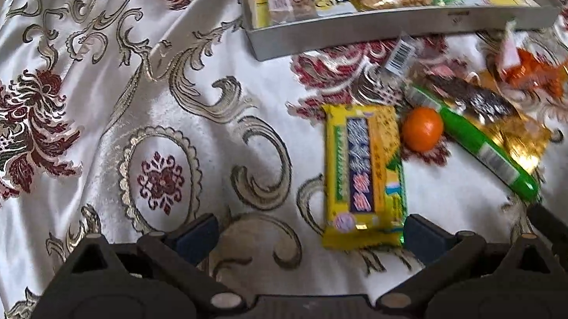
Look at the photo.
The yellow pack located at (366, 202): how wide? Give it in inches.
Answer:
That'd be about 2 in.
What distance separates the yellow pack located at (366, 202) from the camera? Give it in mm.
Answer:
Around 182 mm.
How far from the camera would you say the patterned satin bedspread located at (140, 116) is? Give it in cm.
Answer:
Estimated at 18 cm.
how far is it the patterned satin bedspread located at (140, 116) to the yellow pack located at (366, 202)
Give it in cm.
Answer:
Around 17 cm.
